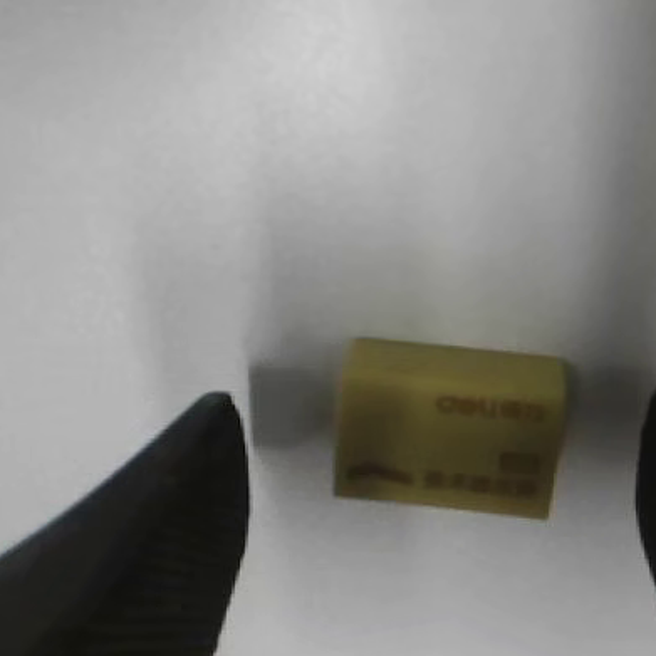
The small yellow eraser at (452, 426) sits 11.4 cm from the camera.
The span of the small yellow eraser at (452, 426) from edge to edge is 3.2 cm.
